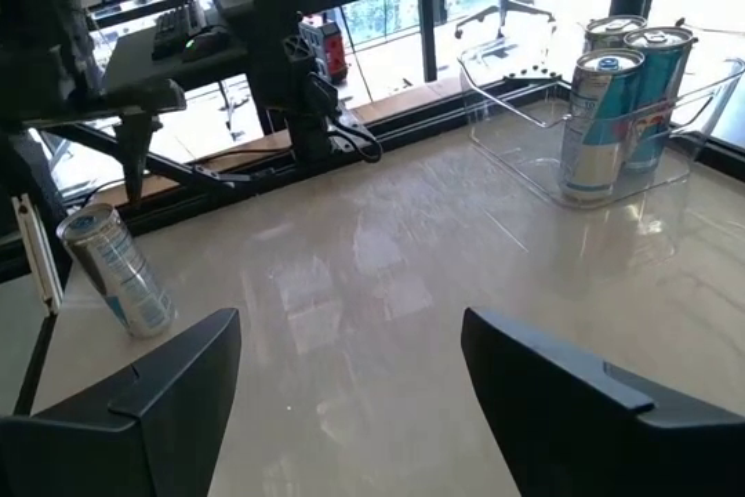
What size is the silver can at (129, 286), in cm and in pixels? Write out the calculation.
True size ≈ 14.4 cm
Endpoints: (79, 211), (160, 333)
Size in the image = √((160 - 79)² + (333 - 211)²) = 146 px
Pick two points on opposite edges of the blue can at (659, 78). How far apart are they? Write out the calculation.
True size ≈ 12.4 cm
Endpoints: (659, 158), (660, 28)
Size in the image = √((660 - 659)² + (158 - 28)²) = 130 px
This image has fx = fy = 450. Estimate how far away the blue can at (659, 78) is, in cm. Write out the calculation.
Distance = focal length · true size / size in the image = 450 · 12.4 / 130 = 42.9 cm
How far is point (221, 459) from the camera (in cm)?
34.0
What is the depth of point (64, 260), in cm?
59.1
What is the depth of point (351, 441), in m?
0.329
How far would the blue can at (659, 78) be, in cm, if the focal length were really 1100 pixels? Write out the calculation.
Distance = focal length · true size / size in the image = 1100 · 12.4 / 130 = 104.9 cm
